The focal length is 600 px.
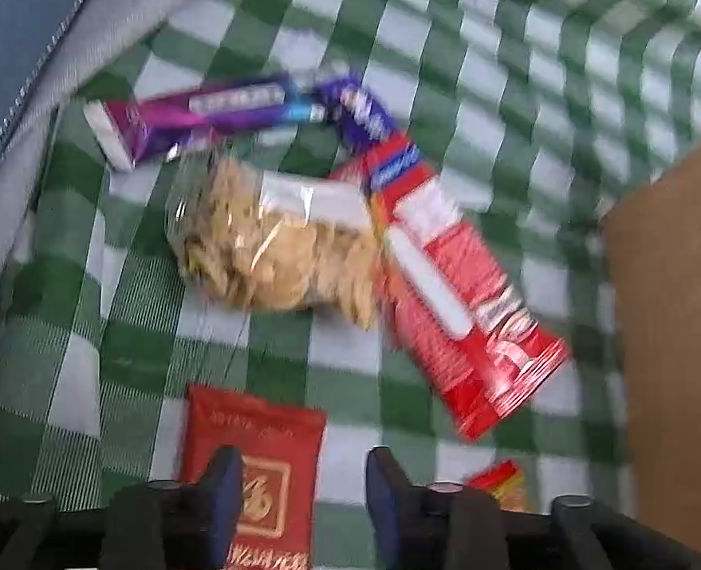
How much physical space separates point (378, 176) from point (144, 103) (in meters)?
0.118

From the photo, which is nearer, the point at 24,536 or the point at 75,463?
the point at 24,536

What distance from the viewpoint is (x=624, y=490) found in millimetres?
294

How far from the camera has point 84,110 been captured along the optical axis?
245mm

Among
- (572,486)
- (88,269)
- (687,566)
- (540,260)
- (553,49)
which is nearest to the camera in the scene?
(687,566)

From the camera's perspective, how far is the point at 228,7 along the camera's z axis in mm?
326

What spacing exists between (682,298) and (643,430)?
0.077 meters

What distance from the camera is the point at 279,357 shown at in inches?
9.73

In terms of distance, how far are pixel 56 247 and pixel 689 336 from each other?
0.310 meters

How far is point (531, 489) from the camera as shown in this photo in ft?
0.883

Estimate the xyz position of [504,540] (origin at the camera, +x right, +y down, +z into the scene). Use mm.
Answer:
(24, 38, 81)

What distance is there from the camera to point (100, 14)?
25.9 centimetres

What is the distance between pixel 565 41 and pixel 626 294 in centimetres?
24.9

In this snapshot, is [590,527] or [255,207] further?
[255,207]

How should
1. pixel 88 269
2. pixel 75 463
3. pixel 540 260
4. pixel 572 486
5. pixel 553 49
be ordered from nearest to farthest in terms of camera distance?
pixel 75 463 → pixel 88 269 → pixel 572 486 → pixel 540 260 → pixel 553 49

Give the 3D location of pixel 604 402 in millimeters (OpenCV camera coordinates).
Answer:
(148, 66, 316)

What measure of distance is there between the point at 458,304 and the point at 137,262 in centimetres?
14.5

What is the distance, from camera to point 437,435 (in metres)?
0.261

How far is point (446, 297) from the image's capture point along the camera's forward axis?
272mm

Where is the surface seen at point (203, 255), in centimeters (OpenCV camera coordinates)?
(-5.6, -1.1, 22.1)

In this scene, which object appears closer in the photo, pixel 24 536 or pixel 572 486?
pixel 24 536

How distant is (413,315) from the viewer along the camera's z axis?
0.895ft

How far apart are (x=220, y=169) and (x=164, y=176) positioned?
5.0 cm
